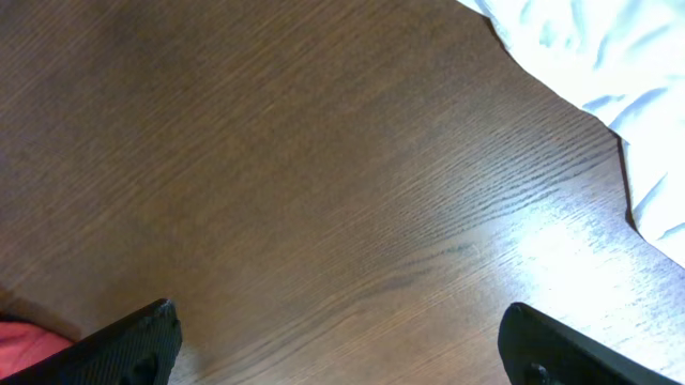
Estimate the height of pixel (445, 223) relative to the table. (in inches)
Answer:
0.0
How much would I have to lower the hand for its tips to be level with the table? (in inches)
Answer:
6.5
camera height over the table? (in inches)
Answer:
9.7
